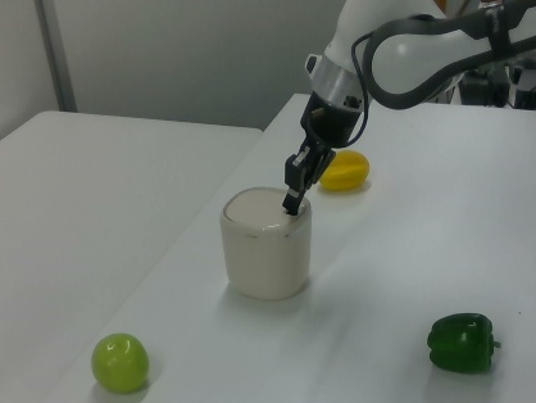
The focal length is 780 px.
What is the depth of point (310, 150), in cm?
109.2
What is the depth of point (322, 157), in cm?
111.1
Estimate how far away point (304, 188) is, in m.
1.148
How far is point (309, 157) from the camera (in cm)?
109.7
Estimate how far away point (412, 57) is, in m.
0.897
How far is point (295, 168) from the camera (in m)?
1.090
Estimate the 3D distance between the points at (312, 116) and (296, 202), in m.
0.139
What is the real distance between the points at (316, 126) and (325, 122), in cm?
1.4
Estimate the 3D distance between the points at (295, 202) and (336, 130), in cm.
13.6
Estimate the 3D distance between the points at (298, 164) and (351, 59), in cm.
15.7
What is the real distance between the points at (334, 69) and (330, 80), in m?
0.014
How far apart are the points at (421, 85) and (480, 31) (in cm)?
8.5
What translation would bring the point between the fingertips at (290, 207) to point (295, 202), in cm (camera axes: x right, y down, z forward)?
0.7, -0.6, -1.6
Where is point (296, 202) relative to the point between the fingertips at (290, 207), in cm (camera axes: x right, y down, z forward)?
0.9, -0.5, -1.7
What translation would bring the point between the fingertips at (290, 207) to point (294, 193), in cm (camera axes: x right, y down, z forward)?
0.5, -1.8, -2.2
